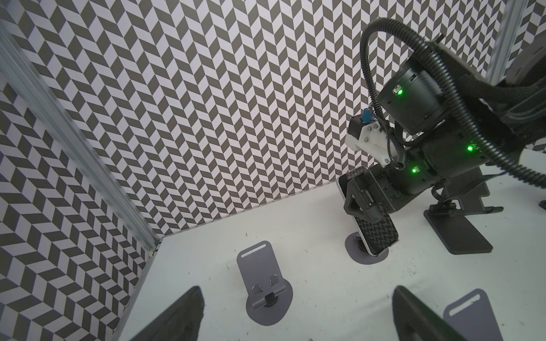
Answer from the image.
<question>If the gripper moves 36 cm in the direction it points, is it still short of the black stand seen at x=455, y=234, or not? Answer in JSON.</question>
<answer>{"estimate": false}</answer>
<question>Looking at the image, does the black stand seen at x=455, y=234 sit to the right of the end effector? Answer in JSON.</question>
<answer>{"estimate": true}</answer>
